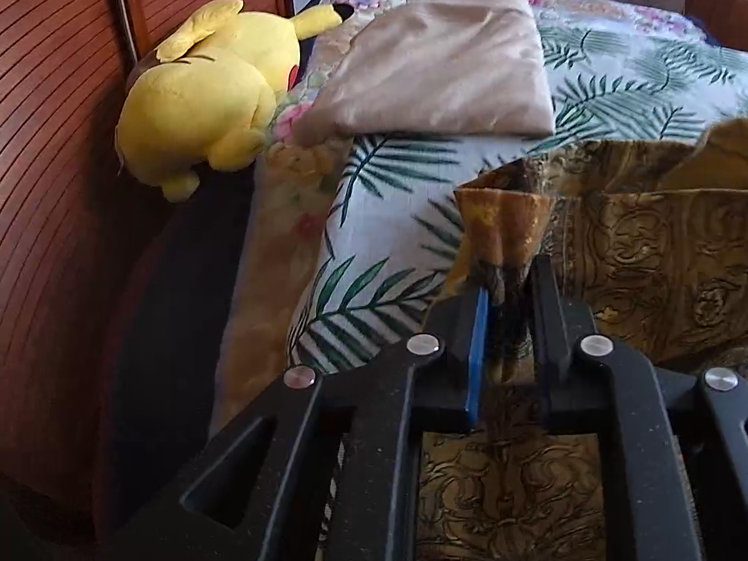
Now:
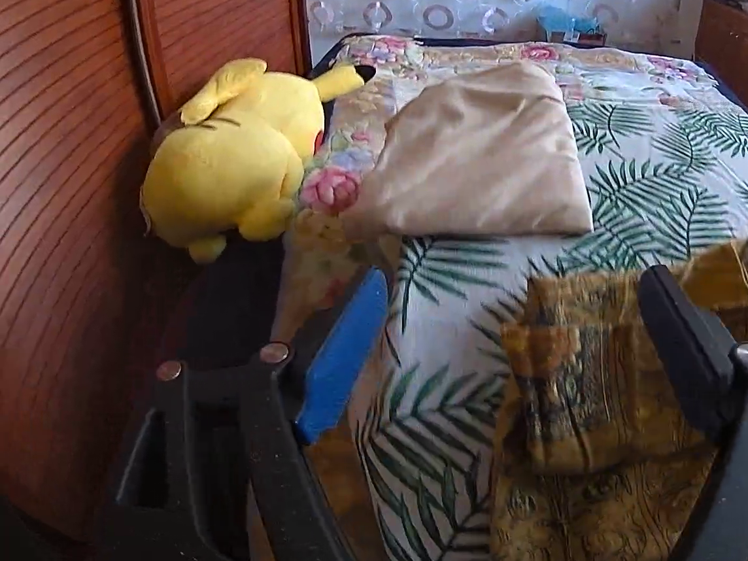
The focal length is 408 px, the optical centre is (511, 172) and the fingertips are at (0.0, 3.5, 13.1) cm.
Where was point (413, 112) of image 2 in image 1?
[376, 26]
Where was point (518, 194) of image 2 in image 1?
[476, 94]
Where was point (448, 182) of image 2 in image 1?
[404, 84]
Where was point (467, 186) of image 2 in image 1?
[424, 87]
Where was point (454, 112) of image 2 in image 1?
[417, 23]
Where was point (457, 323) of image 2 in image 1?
[400, 218]
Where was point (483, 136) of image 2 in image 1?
[446, 44]
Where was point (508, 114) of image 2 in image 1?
[473, 25]
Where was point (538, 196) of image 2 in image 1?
[497, 96]
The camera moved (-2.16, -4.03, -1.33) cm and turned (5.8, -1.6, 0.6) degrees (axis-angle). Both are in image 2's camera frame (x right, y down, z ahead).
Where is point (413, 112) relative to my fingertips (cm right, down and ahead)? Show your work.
Match in image 1: (376, 26)
Lens distortion: too large to triangulate
Depth ≈ 35.4 cm
Right of the camera ≈ -8.8 cm
Down from the camera ≈ -5.4 cm
From the fingertips = (right, down, depth) − fingertips = (-8.8, -5.4, 35.4) − (0.0, 3.5, 13.1) = (-8.8, -8.9, 22.3) cm
Between the fingers? no
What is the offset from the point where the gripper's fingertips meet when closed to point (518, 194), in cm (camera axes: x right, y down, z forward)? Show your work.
Match in image 1: (476, 94)
Lens distortion: small
Corrected for the turn = (476, 94) rotated by (-5.8, 1.6, -0.6) degrees = (487, 137)
Parallax in y = 137 − 194 = -57 px
Pixels from centre = 137 − 172 = -35 px
Depth = (focal length × move down − pixels from centre × move ahead) ÷ parallax = (408 × (-4.03) − (-35) × (-1.33)) ÷ (-57) = (-1644.24 − 46.55) ÷ (-57) = -1690.79 ÷ (-57) = 29.7 cm
Right of the camera = (x − centre x) × depth ÷ focal length = (518 − 511) × 29.7 ÷ 408 = 0.5 cm
Down from the camera = (y − centre y) × depth ÷ focal length = (194 − 172) × 29.7 ÷ 408 = 1.6 cm
From the fingertips = (right, down, depth) − fingertips = (0.5, 1.6, 29.7) − (0.0, 3.5, 13.1) = (0.5, -1.9, 16.6) cm
Between the fingers? no
